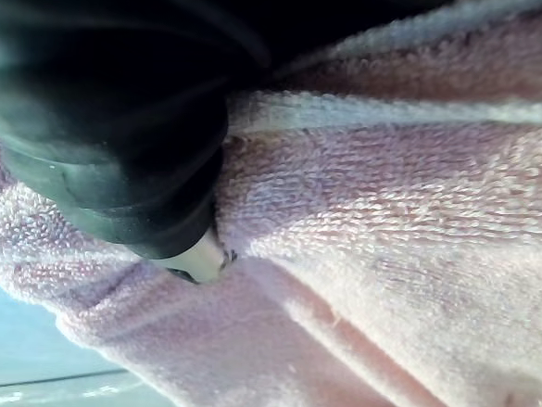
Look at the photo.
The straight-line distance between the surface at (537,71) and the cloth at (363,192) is 6 centimeters.
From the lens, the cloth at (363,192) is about 7 centimeters away.
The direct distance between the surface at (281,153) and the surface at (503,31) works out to 6 centimeters.
